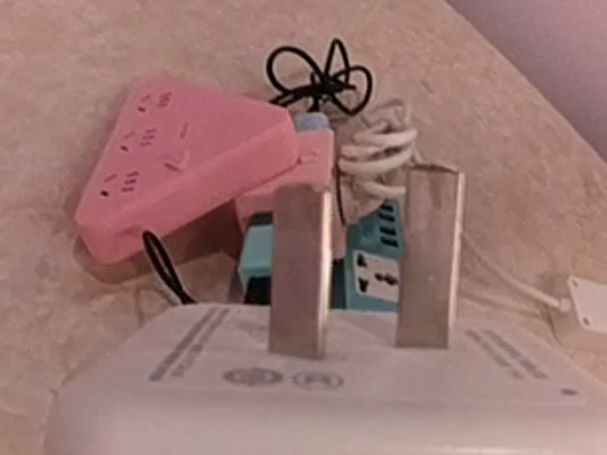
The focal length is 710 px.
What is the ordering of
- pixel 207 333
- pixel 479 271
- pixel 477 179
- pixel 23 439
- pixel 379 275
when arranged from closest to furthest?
pixel 207 333 < pixel 23 439 < pixel 379 275 < pixel 479 271 < pixel 477 179

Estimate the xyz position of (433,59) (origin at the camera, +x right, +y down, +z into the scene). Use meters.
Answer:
(0.134, -0.177, 0.717)

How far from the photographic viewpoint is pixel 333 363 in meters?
0.07

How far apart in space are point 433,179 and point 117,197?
12.57 inches

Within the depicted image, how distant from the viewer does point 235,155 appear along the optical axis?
38.9 cm

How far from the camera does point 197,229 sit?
0.45 meters

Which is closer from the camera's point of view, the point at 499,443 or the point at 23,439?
the point at 499,443

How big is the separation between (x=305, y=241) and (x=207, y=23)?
55.2cm

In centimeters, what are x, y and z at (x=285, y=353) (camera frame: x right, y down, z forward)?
(-0.2, 1.3, 7.1)

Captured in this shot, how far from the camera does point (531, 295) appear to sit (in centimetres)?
54.8

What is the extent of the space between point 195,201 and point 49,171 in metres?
0.11

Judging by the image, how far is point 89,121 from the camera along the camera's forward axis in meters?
0.47

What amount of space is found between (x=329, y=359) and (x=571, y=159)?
72.3 centimetres

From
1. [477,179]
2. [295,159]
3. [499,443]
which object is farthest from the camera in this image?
[477,179]

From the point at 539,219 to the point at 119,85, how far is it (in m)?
0.39

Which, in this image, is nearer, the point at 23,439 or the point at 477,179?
the point at 23,439

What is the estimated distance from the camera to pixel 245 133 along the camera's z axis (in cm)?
39.7

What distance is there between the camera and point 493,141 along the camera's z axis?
2.206 feet

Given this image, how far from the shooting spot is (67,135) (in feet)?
1.49

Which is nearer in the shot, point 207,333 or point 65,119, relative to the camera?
point 207,333

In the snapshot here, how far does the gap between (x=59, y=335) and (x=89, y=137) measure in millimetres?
151

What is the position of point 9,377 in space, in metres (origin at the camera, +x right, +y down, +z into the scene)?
(-0.154, 0.075, 0.342)

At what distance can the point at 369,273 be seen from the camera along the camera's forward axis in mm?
451
